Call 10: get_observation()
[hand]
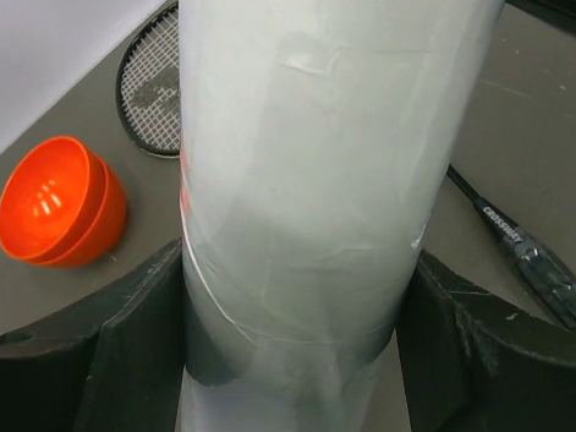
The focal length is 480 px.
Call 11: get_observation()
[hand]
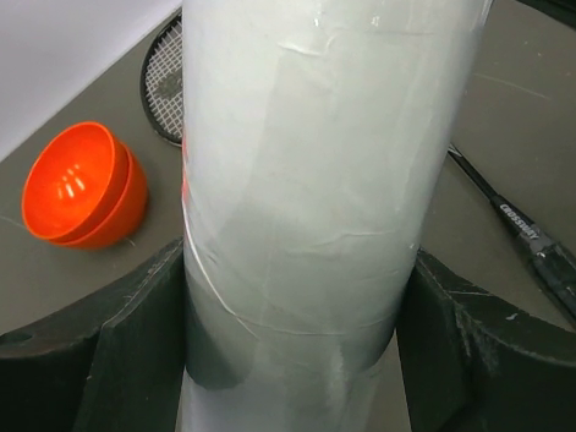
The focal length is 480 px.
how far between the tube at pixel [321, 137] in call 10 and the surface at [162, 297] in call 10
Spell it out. six centimetres
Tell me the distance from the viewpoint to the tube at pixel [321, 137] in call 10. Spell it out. eight centimetres
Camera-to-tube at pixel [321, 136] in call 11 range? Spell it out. eight centimetres
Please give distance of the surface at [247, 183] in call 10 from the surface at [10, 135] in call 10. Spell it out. sixty-five centimetres
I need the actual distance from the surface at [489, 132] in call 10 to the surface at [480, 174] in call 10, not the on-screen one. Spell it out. three centimetres
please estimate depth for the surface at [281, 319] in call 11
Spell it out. ten centimetres
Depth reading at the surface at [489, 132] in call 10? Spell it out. thirty-five centimetres
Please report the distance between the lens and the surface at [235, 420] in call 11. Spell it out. twelve centimetres
